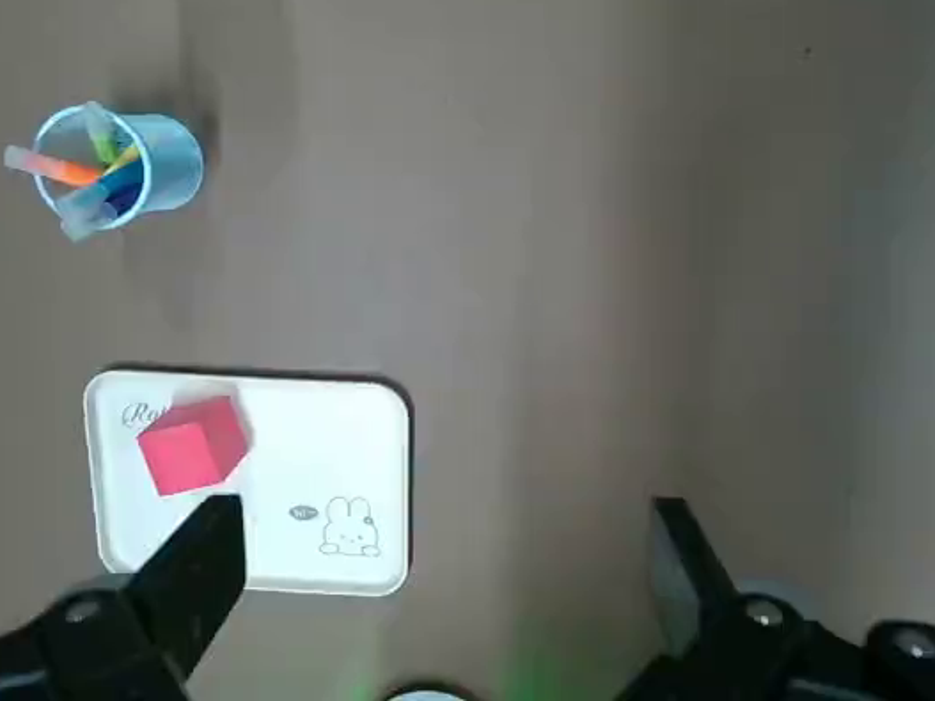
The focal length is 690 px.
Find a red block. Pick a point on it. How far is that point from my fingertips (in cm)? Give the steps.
Where the fingertips would meet: at (451, 508), depth ≈ 15.6 cm
Red block: at (194, 444), depth ≈ 59.0 cm
Forward = object depth - fingertip depth = 59.0 - 15.6 = 43.4 cm
Right of the fingertips ≈ -24.4 cm
Down from the fingertips ≈ 8.7 cm
Straight-line distance = sqrt(forward^2 + right^2 + down^2) = sqrt(43.4^2 + (-24.4)^2 + 8.7^2) = 50.5 cm
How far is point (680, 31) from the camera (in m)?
0.56
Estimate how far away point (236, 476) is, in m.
0.66
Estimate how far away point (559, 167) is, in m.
0.59
